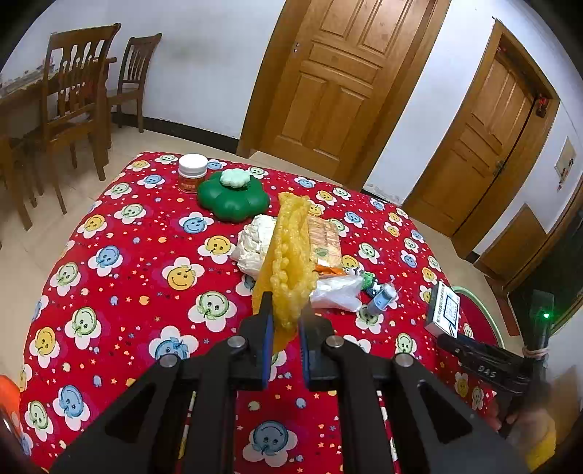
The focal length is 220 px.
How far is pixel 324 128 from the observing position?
1.546 metres

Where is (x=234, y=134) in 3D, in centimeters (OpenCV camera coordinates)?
(-40.7, -80.1, 151.8)

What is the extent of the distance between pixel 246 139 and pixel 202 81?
605mm

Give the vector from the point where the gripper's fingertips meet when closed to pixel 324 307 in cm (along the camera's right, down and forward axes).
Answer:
(3.5, 2.9, 7.9)

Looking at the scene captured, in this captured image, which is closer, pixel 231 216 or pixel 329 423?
pixel 329 423

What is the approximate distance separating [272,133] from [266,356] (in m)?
1.826

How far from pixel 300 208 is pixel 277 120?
1.715 metres

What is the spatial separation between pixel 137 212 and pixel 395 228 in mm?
417

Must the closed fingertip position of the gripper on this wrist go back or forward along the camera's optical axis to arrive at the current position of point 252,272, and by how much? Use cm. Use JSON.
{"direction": "forward", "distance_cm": 6.8}

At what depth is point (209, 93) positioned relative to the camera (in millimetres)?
1316

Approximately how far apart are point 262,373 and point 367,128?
175.1cm

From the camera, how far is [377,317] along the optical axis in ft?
0.740

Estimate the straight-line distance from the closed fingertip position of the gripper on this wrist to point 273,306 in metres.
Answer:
0.025

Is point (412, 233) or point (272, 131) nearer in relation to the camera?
point (412, 233)

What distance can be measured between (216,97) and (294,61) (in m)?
0.637

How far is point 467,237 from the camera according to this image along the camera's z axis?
1.698 m

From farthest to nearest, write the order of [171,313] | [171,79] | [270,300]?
[171,79]
[171,313]
[270,300]

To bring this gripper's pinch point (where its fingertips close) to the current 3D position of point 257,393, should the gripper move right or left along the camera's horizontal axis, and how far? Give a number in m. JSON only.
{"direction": "left", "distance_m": 0.024}

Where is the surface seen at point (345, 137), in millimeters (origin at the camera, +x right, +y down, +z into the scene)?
(431, -797, 1552)

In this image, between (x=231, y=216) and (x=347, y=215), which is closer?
(x=231, y=216)

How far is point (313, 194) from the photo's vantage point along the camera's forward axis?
1.213ft

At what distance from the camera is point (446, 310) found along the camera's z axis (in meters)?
0.239

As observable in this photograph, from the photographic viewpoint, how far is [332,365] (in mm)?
70

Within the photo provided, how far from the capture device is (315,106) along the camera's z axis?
1454 millimetres

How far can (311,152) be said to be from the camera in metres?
1.689

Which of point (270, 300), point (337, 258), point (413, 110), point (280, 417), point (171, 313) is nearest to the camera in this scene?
point (270, 300)

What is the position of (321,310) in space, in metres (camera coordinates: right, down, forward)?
(0.032, 0.068, 0.211)
